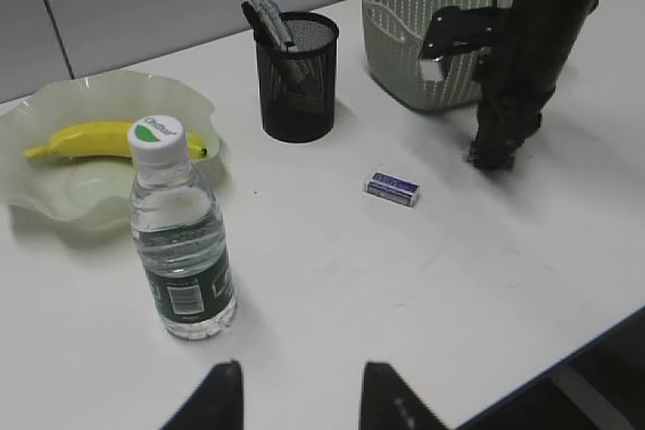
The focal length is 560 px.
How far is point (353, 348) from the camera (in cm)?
40.9
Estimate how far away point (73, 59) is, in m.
0.66
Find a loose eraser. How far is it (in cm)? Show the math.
Position in the image: (393, 187)
Edge pixels: (366, 180), (417, 197)
Span in the image = √((417 − 366)² + (197 − 180)²) = 54 px
Physical span ≈ 4.9 cm
Depth = focal length × physical span ÷ span in the image = 560 × 4.9 ÷ 54 = 50.8 cm
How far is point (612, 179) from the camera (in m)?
0.53
